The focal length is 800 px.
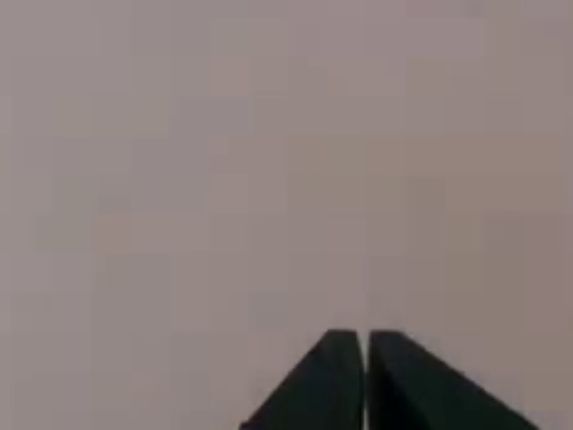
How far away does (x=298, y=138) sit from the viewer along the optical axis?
0.17 meters

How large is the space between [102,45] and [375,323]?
0.09 meters

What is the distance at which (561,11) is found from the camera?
15.9 cm

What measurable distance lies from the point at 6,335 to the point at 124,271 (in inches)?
1.18

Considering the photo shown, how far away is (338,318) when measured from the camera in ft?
0.52

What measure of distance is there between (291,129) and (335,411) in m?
0.10

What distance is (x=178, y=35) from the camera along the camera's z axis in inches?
6.91

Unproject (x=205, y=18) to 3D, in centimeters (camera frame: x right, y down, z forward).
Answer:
(-1.8, -4.3, 17.5)

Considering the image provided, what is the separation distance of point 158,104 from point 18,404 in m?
0.07

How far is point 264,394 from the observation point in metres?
0.16

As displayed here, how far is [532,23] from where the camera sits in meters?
0.16

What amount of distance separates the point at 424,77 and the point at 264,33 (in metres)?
0.04

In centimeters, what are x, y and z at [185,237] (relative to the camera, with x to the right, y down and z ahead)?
(-2.1, 0.5, 16.7)

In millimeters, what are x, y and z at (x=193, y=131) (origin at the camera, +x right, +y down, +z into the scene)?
(-20, -18, 171)

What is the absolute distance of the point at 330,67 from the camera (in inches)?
6.59

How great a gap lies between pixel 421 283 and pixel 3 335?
9.0 centimetres

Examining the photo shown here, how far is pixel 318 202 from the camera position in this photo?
0.535 ft

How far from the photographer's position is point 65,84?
17.9cm
